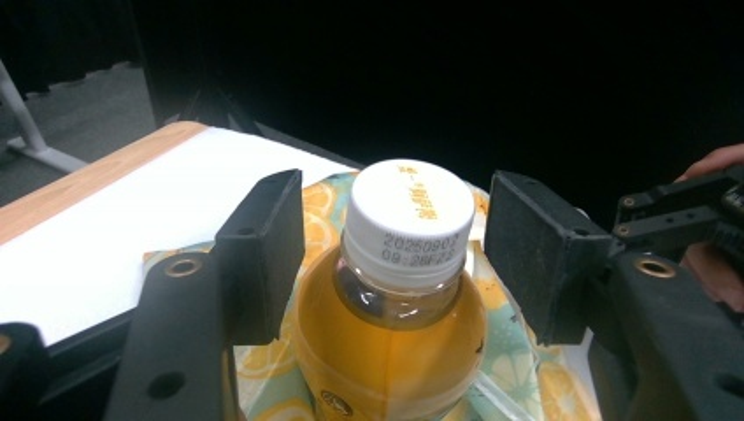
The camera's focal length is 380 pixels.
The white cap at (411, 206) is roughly 2.8 cm across.
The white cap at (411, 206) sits 8.8 cm from the camera.
